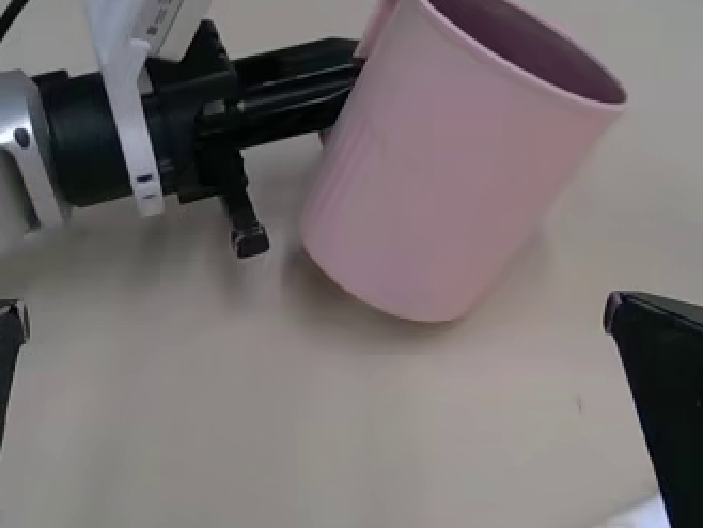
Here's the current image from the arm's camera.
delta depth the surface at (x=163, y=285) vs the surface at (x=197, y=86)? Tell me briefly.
Roughly 2.0 inches.
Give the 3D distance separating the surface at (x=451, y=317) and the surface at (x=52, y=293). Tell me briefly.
About 6.3 inches, straight-line.
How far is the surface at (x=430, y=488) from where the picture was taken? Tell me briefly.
Approximately 10.3 inches.
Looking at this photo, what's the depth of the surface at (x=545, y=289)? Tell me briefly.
I'd estimate 12.6 inches.
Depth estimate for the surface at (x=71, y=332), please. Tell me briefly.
Estimated at 12.6 inches.
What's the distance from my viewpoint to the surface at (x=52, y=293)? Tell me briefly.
Its depth is about 13.2 inches.
